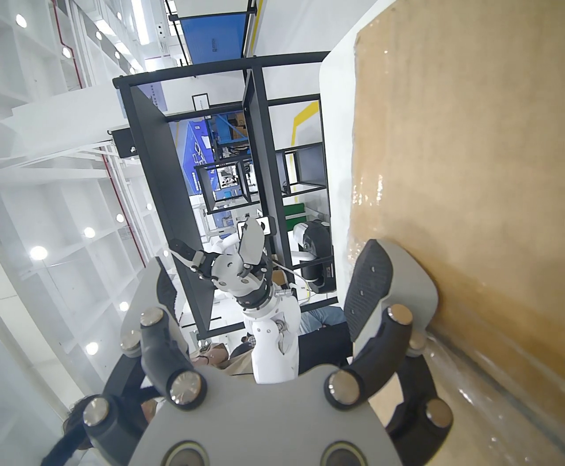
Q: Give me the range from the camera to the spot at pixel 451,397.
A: Approximately 7.9 cm
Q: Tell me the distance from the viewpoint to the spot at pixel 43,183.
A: Approximately 283.1 cm
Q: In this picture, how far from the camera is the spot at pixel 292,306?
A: Approximately 38.6 cm
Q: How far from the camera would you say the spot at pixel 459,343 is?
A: Approximately 7.3 cm
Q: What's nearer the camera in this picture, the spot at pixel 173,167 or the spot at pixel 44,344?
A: The spot at pixel 173,167
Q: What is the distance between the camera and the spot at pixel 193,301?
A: Approximately 65.9 cm
